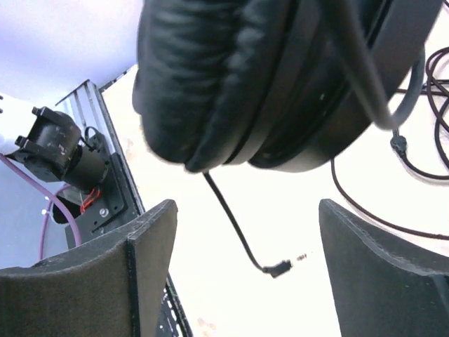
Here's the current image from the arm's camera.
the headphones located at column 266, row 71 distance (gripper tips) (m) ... 0.090
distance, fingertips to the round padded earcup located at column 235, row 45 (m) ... 0.094
